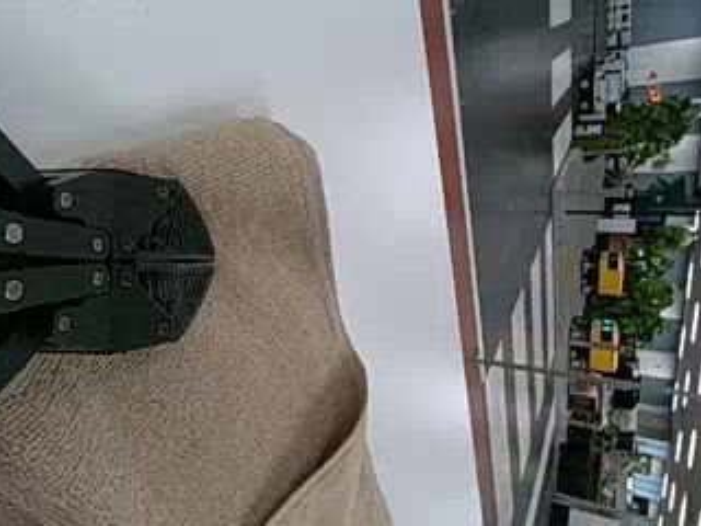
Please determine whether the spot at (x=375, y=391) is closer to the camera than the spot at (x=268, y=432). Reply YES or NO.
NO

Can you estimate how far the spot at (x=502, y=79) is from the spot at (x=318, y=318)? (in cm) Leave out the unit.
410.9

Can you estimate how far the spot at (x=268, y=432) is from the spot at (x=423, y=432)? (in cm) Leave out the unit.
29.0

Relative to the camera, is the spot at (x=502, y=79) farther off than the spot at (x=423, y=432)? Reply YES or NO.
YES

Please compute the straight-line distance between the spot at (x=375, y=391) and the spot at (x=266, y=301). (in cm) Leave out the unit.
19.8

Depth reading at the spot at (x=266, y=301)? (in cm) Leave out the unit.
20.6

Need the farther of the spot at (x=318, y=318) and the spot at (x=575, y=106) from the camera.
spot at (x=575, y=106)

